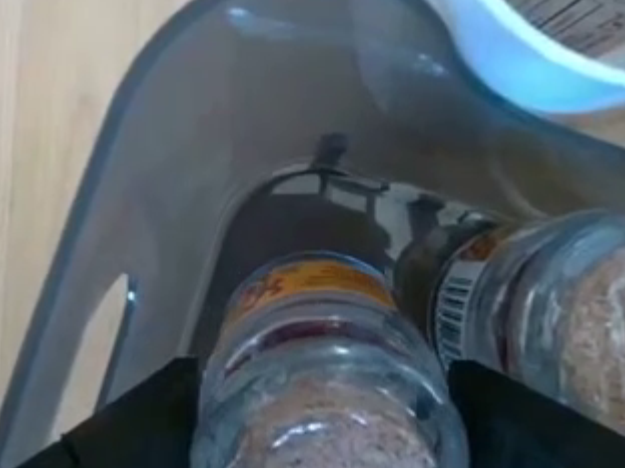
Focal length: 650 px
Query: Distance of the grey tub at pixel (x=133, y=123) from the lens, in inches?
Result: 5.7 inches
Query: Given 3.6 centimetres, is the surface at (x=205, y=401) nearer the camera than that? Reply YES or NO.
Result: NO
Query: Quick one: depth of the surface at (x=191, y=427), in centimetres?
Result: 9.1 centimetres
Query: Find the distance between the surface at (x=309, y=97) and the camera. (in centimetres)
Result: 14.9 centimetres
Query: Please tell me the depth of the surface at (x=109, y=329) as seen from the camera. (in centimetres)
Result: 14.3 centimetres
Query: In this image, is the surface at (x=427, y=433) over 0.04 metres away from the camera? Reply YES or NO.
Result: YES
